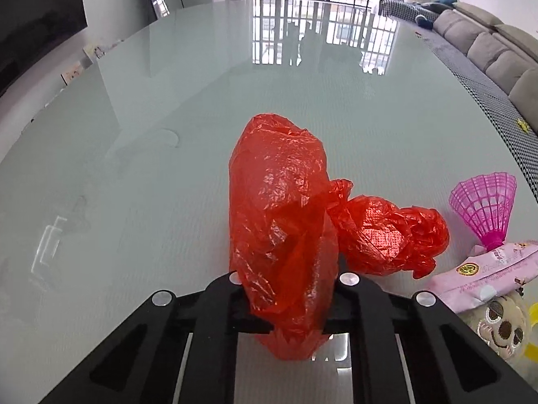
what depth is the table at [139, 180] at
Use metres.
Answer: Depth: 0.209 metres.
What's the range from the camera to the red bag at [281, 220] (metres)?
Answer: Roughly 0.080 metres from the viewpoint.
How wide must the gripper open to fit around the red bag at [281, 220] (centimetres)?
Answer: Roughly 4.0 centimetres.
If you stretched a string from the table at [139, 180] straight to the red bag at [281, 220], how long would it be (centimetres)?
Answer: That's roughly 19.5 centimetres.
